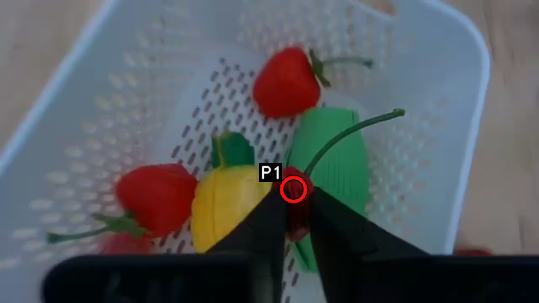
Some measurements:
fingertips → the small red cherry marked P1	10mm
